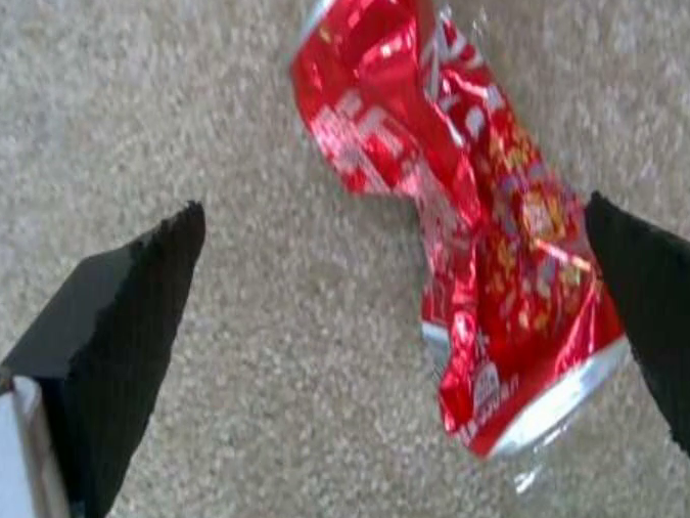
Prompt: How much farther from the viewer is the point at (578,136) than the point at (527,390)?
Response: 2.1 inches

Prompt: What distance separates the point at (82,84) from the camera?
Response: 7.3 inches

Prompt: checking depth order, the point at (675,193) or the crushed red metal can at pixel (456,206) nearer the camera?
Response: The crushed red metal can at pixel (456,206)

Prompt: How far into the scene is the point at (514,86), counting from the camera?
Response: 7.5 inches

